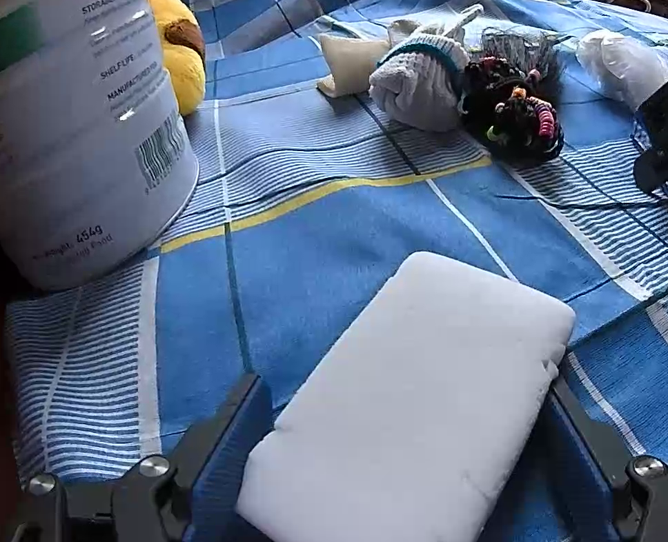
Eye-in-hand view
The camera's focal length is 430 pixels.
Is the surface at (x=272, y=232) or the surface at (x=235, y=405) the nearer one?
The surface at (x=235, y=405).
Where along the depth axis is the surface at (x=131, y=225), counting from the camera?
17.7 centimeters.
At what distance from the camera does the surface at (x=313, y=341) appear?
13.6 centimeters.
What depth does the camera see the surface at (x=186, y=69) at?
24.1 centimeters.
How far does the surface at (x=61, y=102) lie from the point of view of this shot?
12.8 centimeters.
Range to the surface at (x=500, y=405)?
9.2 centimeters.
If I drew a straight line from the surface at (x=186, y=69) to the surface at (x=313, y=341), how long would it be?
20.5 centimeters.
Estimate the true distance between the surface at (x=131, y=225) and the surface at (x=61, y=102).
6.6 centimeters.
